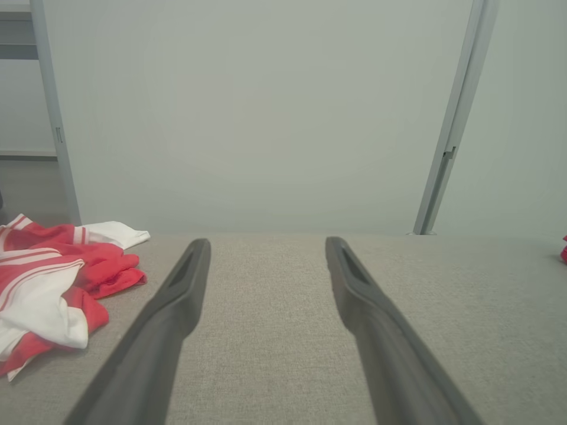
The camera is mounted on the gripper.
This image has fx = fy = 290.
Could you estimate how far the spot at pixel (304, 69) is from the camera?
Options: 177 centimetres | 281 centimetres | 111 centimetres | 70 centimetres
70 centimetres
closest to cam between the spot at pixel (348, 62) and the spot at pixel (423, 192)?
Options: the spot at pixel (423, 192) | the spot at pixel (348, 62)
the spot at pixel (348, 62)
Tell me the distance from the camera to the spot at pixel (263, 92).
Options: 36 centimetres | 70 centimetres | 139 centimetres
70 centimetres
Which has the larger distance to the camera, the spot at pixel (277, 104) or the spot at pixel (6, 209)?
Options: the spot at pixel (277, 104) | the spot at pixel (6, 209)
the spot at pixel (6, 209)
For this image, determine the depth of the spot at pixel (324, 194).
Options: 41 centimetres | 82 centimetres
82 centimetres
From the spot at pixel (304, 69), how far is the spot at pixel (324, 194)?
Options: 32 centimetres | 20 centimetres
32 centimetres
